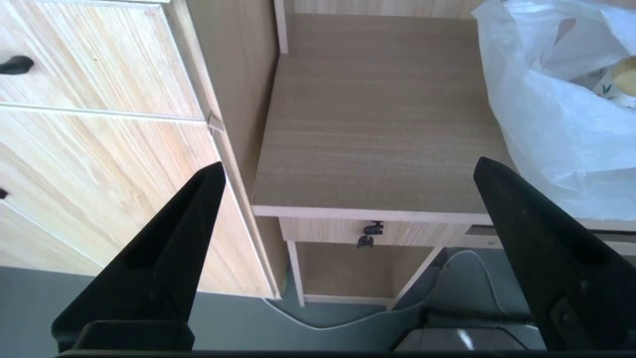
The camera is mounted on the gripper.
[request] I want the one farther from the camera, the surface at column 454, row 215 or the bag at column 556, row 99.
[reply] surface at column 454, row 215
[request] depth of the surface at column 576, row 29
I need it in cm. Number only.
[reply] 47.2
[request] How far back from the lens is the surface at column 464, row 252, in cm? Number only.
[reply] 115.3
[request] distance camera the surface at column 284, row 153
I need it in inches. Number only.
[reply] 19.0
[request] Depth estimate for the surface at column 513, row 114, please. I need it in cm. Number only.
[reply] 38.3
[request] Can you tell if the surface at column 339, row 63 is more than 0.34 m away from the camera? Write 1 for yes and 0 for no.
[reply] 1
